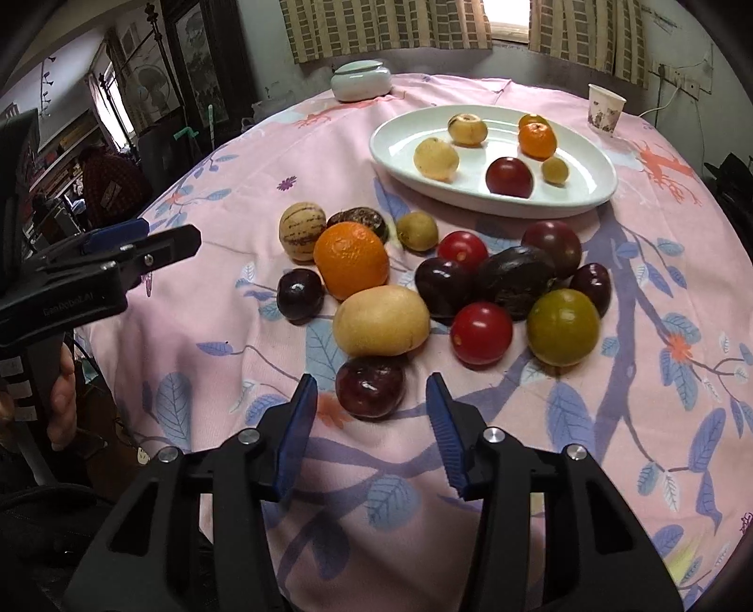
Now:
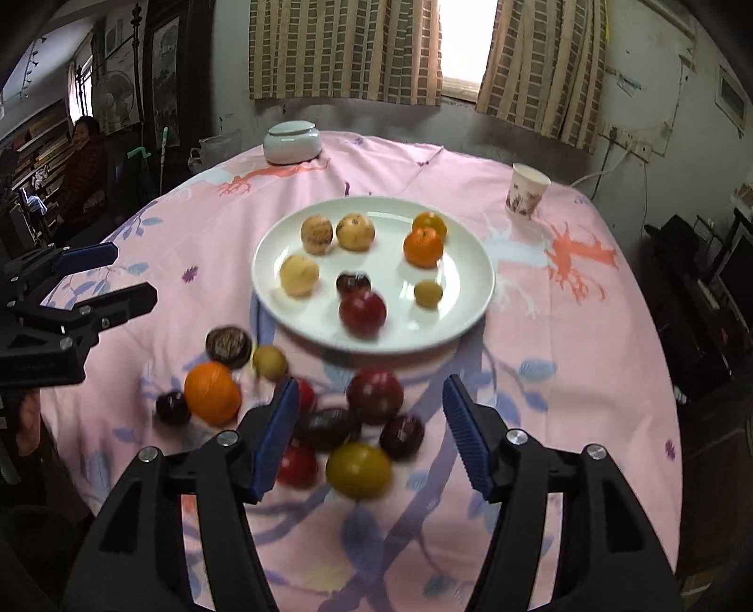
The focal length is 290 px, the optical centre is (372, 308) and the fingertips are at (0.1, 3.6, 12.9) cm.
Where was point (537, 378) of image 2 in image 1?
[672, 253]
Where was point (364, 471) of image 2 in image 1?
[579, 318]
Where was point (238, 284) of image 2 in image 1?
[351, 181]
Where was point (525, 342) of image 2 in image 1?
[650, 225]
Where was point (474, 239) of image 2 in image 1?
[579, 136]
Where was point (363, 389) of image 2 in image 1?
[544, 237]
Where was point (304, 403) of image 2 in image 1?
[479, 256]
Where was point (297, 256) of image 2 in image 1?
[431, 139]
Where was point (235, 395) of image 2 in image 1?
[388, 259]
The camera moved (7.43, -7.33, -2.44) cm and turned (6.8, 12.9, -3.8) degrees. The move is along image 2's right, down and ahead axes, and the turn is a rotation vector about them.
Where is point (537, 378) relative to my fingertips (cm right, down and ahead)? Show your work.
Match in image 1: (672, 253)
Lens distortion: too large to triangulate
Estimated depth ~ 22.5 cm
Right of the camera ~ 14.8 cm
Down from the camera ~ 6.3 cm
From the fingertips = (right, down, depth) - fingertips = (14.8, 6.3, 22.5) - (0.1, 3.6, 12.9) = (14.7, 2.7, 9.6) cm
Between the fingers? no
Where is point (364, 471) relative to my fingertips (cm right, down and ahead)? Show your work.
Match in image 1: (579, 318)
Lens distortion: too large to triangulate
Estimated depth ~ 15.0 cm
Right of the camera ~ -0.5 cm
Down from the camera ~ 9.6 cm
From the fingertips = (right, down, depth) - fingertips = (-0.5, 9.6, 15.0) - (0.1, 3.6, 12.9) = (-0.6, 6.0, 2.1) cm
Between the fingers? no
